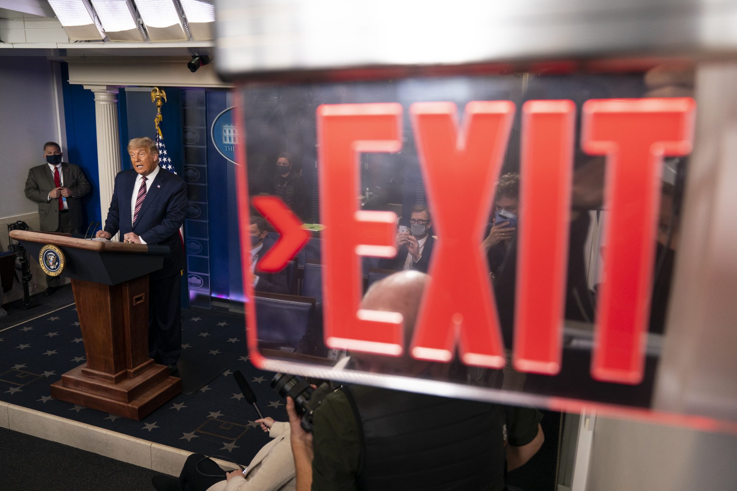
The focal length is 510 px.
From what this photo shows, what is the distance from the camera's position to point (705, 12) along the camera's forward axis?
0.53 metres

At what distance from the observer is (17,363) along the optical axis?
386cm

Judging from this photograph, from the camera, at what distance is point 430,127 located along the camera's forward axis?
61cm

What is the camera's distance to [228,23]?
2.22 ft

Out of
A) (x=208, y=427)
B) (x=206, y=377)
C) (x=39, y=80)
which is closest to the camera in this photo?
(x=208, y=427)

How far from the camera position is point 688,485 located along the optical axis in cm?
67

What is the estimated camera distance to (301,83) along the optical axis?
67cm

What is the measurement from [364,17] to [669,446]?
75 centimetres

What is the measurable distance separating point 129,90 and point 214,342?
268 cm

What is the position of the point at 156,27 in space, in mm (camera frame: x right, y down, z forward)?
(-1535, -1579, 3660)

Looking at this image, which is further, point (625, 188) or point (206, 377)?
point (206, 377)

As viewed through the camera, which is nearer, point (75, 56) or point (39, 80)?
point (75, 56)

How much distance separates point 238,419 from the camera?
3291 millimetres

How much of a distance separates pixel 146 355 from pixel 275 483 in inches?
82.8

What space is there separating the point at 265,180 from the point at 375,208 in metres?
0.16

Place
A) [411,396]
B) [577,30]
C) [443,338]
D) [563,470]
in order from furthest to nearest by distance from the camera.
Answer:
1. [563,470]
2. [411,396]
3. [443,338]
4. [577,30]

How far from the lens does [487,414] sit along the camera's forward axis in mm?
1176

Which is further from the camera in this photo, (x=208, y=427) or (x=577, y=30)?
(x=208, y=427)

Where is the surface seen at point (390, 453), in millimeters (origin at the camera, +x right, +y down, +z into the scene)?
(49, 453, 1100)

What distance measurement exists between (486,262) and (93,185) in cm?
622

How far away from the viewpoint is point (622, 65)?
0.55 meters

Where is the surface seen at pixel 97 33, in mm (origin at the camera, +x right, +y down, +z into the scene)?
(-2055, -1610, 3832)

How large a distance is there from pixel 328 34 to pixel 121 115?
5418mm
